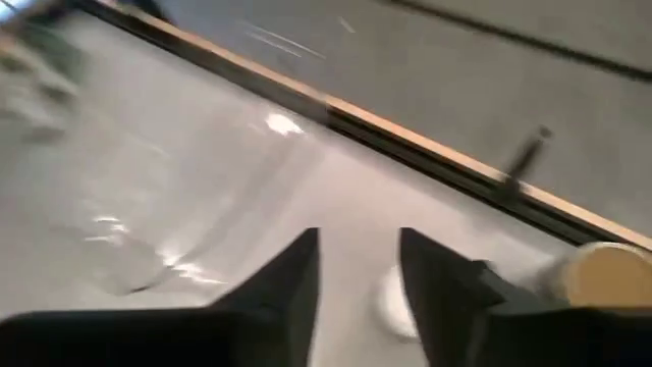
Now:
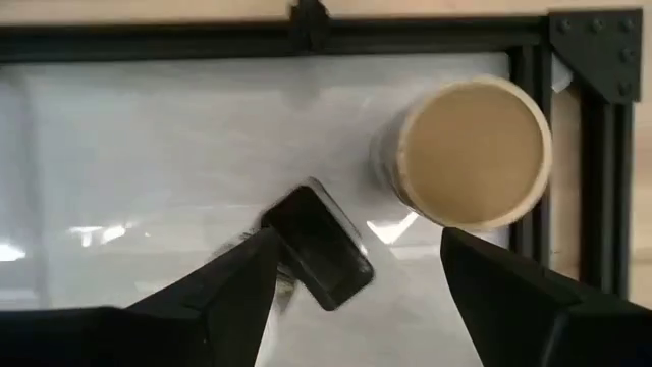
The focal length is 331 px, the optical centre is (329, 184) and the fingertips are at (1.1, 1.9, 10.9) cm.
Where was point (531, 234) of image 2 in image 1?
out of view
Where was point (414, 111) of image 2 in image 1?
[574, 260]
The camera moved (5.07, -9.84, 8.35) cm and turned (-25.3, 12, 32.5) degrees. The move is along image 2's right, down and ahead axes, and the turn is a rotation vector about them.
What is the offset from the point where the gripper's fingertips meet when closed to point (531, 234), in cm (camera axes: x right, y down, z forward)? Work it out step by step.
Same point in image 1: out of view, so can't triangulate
Depth ≈ 23.2 cm
Right of the camera ≈ 14.3 cm
Down from the camera ≈ 3.6 cm
From the fingertips = (right, down, depth) − fingertips = (14.3, 3.6, 23.2) − (1.1, 1.9, 10.9) = (13.2, 1.7, 12.3) cm
Would the fingertips close on that exact spot? no
